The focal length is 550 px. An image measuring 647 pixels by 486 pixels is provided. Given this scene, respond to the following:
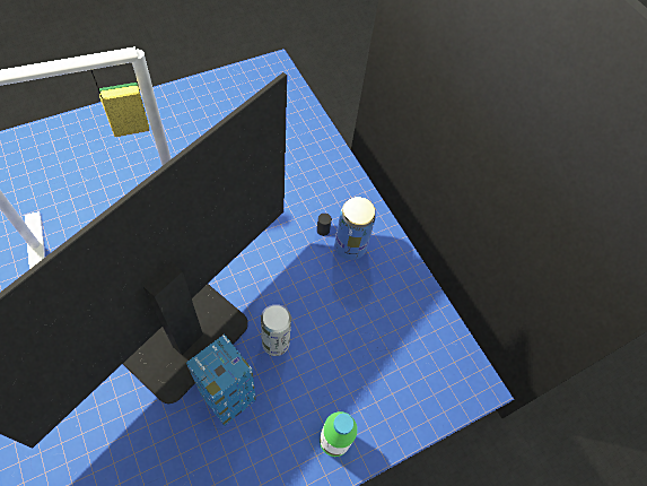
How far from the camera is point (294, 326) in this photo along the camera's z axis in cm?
108.4

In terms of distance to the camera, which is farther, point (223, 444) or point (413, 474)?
point (413, 474)

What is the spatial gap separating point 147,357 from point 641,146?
951 mm

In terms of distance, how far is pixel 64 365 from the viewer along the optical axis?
761mm

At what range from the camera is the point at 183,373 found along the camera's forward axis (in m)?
1.011

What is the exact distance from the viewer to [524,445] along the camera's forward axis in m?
1.723

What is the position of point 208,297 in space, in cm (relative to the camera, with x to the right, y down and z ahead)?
(-23.0, 10.9, 108.9)

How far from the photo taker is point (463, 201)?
1.494m

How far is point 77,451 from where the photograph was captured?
941 mm

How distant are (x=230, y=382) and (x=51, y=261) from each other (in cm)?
33.2

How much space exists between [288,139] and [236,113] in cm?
59.8

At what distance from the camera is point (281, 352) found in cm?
103.4

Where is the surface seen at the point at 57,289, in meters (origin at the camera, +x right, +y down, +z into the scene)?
(-0.315, 0.055, 0.642)

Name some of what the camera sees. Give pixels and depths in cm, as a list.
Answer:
- monitor [129,284]: 76.8 cm
- sponge [124,110]: 89.2 cm
- box [223,379]: 82.3 cm
- can [276,329]: 93.7 cm

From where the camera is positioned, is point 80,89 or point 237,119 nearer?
point 237,119

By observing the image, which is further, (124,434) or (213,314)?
(213,314)

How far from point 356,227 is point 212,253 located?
0.937ft

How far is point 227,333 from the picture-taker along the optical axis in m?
1.055
